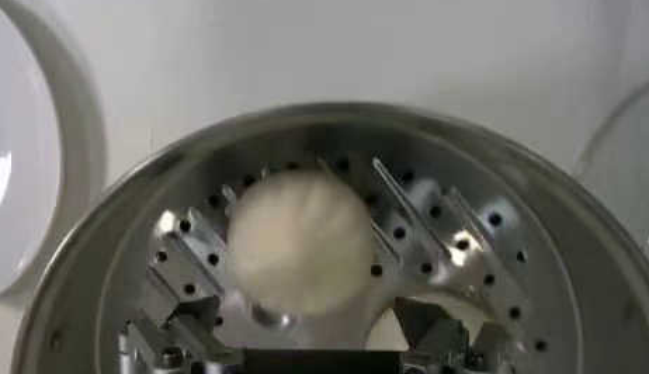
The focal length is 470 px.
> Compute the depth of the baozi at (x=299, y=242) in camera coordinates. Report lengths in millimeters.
215 mm
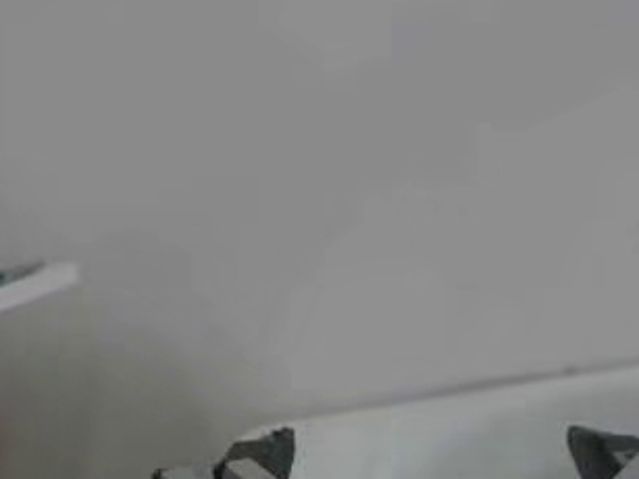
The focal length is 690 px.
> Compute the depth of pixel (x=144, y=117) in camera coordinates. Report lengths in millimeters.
739 mm
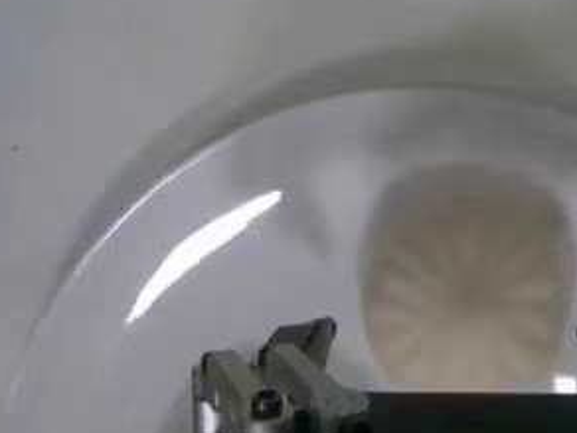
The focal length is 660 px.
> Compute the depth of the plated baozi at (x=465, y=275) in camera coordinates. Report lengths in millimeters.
220 mm
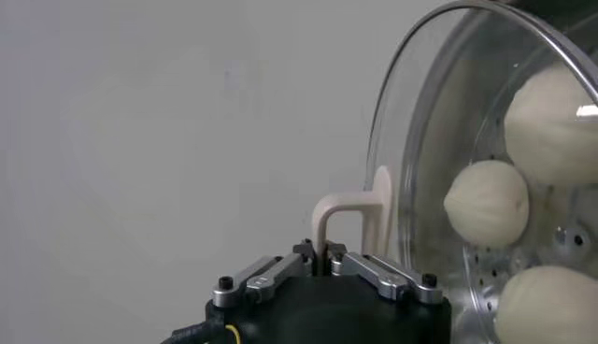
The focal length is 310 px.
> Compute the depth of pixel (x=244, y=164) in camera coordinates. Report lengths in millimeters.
509 mm
